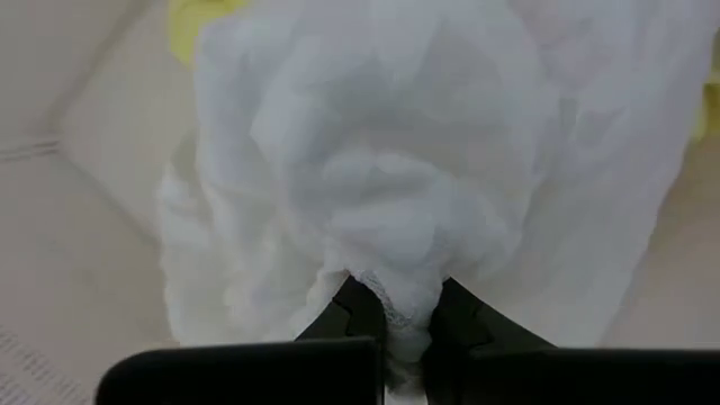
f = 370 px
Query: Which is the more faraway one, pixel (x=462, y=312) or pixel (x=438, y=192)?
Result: Pixel (x=438, y=192)
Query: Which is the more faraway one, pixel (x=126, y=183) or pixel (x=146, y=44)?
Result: Pixel (x=126, y=183)
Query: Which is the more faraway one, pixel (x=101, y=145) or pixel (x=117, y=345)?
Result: Pixel (x=101, y=145)
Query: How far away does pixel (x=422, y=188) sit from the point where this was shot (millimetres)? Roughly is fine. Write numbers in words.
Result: Ninety-one millimetres
